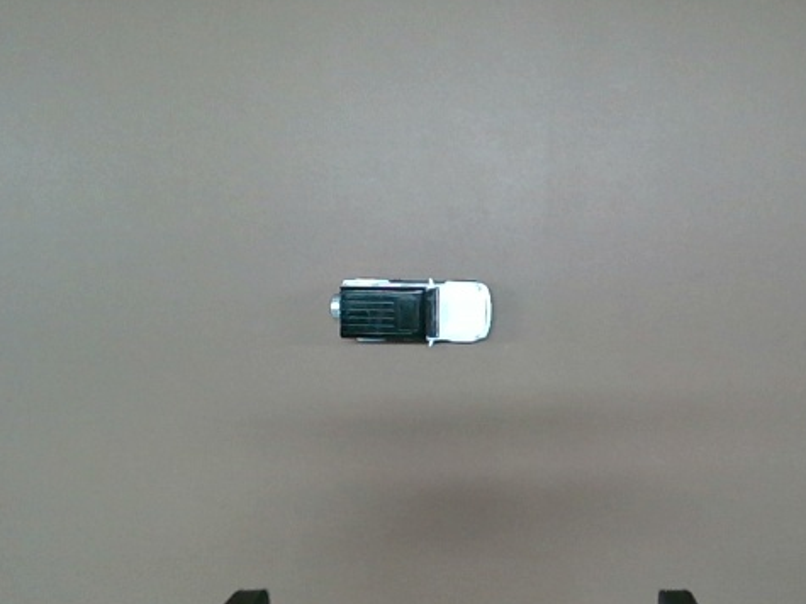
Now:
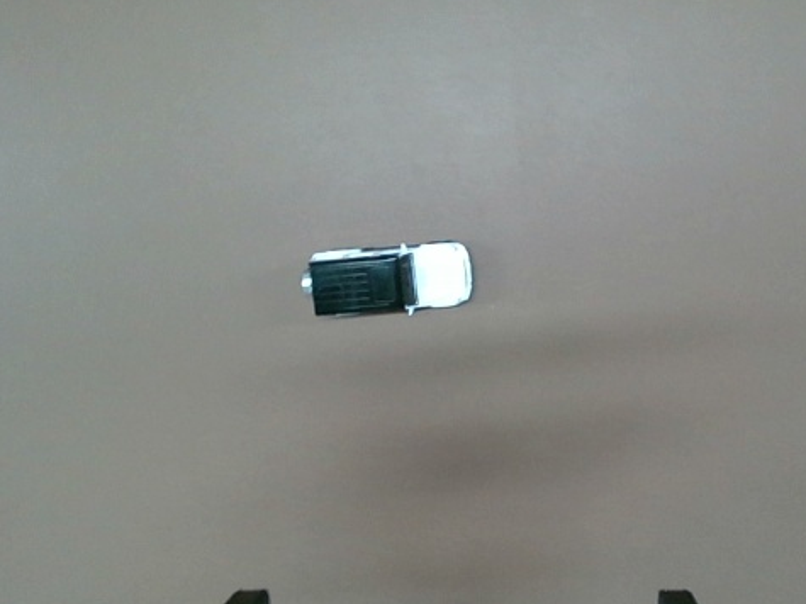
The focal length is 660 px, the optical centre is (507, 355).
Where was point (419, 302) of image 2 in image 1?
[440, 335]
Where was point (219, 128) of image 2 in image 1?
[270, 155]
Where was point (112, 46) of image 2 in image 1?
[182, 73]
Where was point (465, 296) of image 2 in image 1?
[483, 333]
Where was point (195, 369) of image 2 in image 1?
[216, 378]
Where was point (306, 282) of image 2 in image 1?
[334, 305]
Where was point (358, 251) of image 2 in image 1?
[387, 282]
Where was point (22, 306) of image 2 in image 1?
[60, 302]
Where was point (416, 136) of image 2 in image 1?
[453, 181]
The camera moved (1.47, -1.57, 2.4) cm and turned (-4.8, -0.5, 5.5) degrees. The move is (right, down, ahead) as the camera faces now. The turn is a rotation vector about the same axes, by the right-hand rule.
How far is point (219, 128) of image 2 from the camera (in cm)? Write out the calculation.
In image 1: (270, 155)
Lens distortion: small
Corrected for the turn = (270, 155) rotated by (4.8, 0.5, -5.5) degrees = (249, 118)
Shift in x = 249 - 219 = 30 px
Pixels from centre = 249 - 507 = -258 px
Depth = (focal length * move right - pixels from centre * move ahead) / shift = (660 * 1.47 - (-258) * 2.4) / 30 = (970.2 - (-619.2)) / 30 = 1589.4 / 30 = 53.0 cm
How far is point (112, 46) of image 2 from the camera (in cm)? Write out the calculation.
In image 1: (182, 73)
Lens distortion: small
Corrected for the turn = (182, 73) rotated by (4.8, 0.5, -5.5) degrees = (148, 41)
Shift in x = 148 - 112 = 36 px
Pixels from centre = 148 - 507 = -359 px
Depth = (focal length * move right - pixels from centre * move ahead) / shift = (660 * 1.47 - (-359) * 2.4) / 36 = (970.2 - (-861.6)) / 36 = 1831.8 / 36 = 50.9 cm
